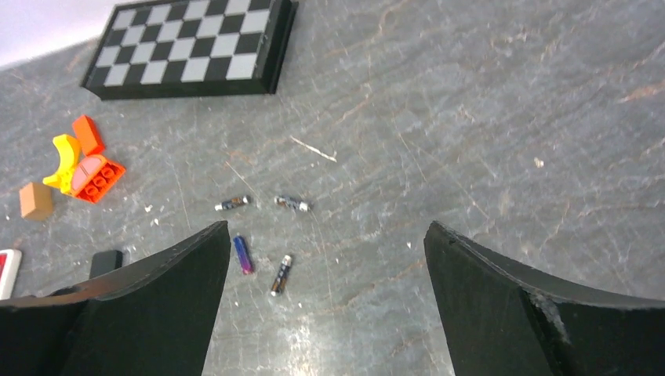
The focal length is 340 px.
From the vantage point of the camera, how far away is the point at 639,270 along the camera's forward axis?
26.8cm

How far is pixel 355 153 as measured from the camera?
376mm

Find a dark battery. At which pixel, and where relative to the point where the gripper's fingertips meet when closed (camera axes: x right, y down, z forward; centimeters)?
[281, 274], offset (-4.8, 7.0, 19.5)

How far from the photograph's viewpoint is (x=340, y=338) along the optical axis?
1.036ft

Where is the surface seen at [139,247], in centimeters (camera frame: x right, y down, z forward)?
(-23.9, 7.3, 41.9)

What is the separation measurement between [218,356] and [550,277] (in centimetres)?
34.2

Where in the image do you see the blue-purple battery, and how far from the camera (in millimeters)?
(243, 254), 364 millimeters

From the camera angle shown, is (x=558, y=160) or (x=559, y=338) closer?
(x=559, y=338)

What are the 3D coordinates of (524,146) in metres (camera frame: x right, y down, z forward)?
(0.187, -0.042, 0.326)

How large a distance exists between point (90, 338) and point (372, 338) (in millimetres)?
281

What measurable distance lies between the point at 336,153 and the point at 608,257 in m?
0.265

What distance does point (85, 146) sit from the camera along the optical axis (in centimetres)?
49.4

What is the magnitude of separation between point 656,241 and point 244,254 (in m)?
0.369

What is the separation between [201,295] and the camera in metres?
0.115

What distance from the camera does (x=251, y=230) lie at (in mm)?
382

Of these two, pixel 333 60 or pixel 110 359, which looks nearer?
pixel 110 359

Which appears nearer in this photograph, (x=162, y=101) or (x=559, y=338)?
(x=559, y=338)

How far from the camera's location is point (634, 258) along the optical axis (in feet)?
0.890

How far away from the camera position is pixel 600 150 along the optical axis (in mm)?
305
